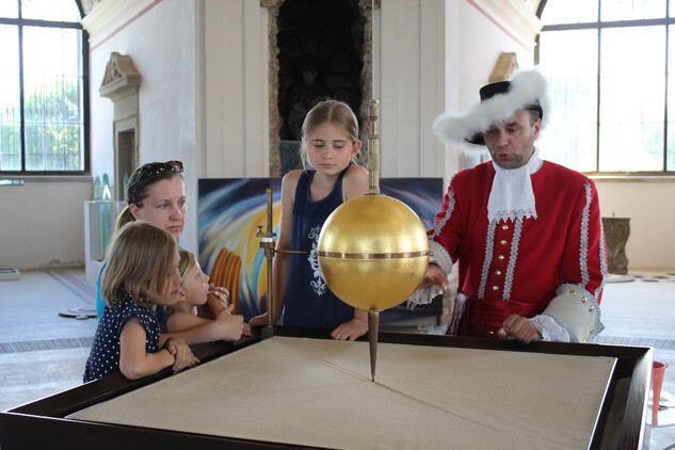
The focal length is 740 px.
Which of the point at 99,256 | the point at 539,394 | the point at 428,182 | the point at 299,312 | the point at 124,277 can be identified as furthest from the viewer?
the point at 99,256

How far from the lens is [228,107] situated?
23.2 feet

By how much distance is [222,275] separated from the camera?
698 cm

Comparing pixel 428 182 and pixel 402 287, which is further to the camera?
pixel 428 182

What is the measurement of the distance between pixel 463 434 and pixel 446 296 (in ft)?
19.2

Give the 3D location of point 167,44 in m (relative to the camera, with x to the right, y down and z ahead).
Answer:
(-2.00, -2.13, 8.68)

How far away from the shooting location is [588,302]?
225 cm

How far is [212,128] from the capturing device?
7.05 m

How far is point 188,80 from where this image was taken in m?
7.23

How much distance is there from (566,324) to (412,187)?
15.1 feet

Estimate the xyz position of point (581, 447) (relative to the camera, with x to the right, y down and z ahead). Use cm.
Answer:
(42, 38, 126)

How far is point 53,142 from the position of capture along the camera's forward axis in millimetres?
12766

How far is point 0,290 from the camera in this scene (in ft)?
32.6

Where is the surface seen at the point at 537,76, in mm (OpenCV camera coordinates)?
(686, -509, 2523)

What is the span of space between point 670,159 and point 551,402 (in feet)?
41.8

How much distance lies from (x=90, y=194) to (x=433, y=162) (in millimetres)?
7631

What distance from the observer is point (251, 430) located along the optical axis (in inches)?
51.9

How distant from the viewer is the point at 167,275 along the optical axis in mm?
2020

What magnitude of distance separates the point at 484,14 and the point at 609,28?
4.65 m

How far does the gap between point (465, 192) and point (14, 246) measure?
11106 millimetres

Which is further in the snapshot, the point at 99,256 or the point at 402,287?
the point at 99,256

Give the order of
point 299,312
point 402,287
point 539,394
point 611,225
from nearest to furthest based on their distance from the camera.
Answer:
point 402,287 → point 539,394 → point 299,312 → point 611,225
